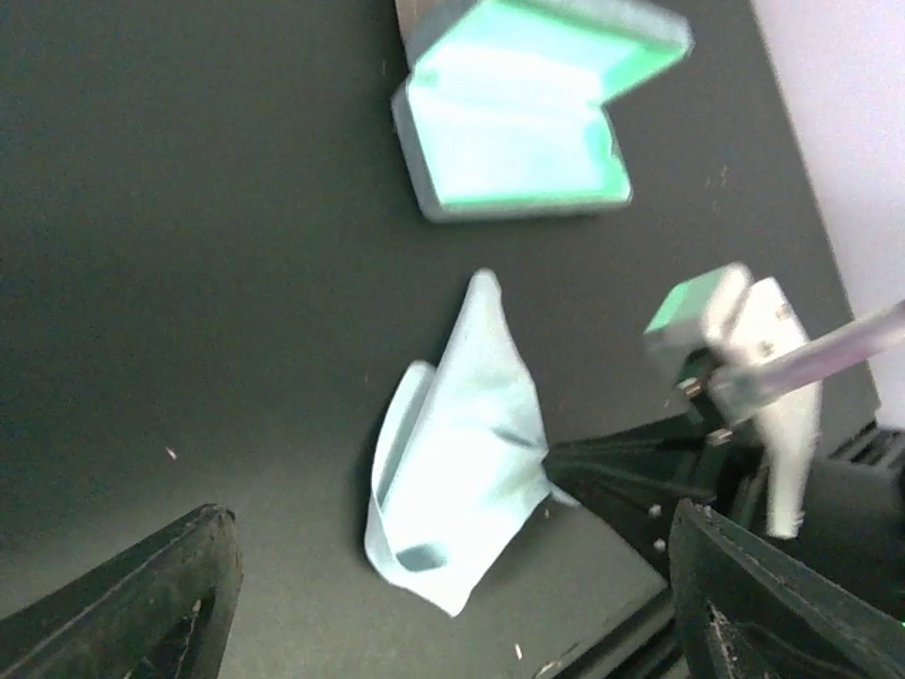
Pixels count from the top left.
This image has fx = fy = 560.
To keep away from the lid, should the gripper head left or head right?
left
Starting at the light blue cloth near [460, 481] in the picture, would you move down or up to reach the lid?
up
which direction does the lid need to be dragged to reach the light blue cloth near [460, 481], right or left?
left
